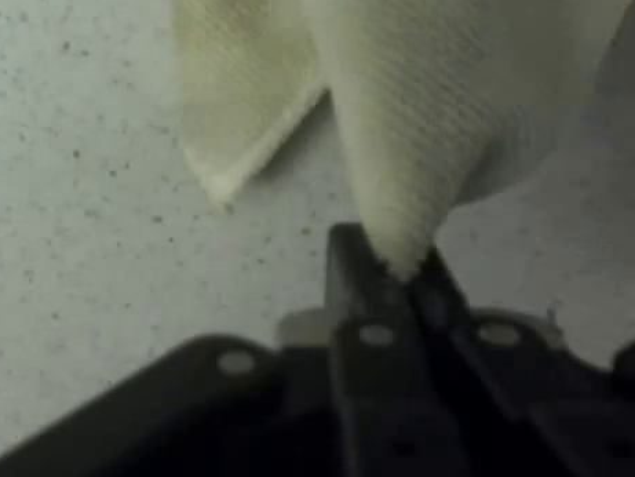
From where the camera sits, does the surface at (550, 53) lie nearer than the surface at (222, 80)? Yes.
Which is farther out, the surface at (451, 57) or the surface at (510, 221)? The surface at (510, 221).
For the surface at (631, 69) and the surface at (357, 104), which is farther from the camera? The surface at (631, 69).
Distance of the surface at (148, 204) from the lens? 275 mm.
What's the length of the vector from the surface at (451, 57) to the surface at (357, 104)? 17 mm.
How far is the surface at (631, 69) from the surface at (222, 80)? 99 mm.
